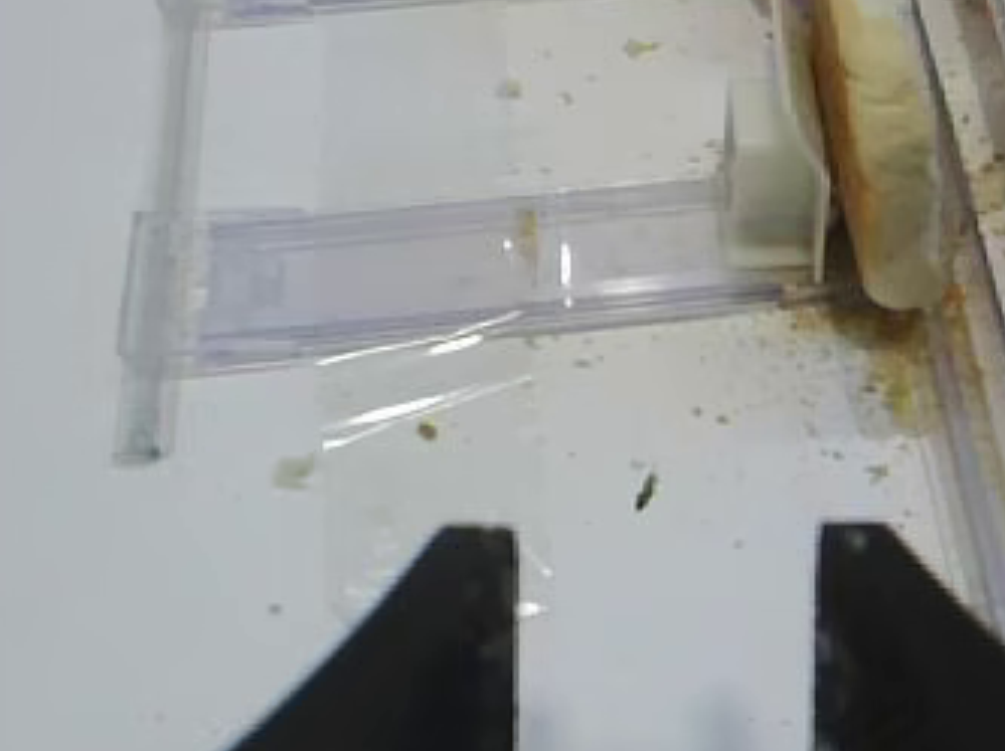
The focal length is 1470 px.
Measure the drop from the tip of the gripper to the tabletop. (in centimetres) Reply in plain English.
I'd estimate 15.7 cm.
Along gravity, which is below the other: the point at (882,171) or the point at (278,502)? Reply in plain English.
It's the point at (278,502).
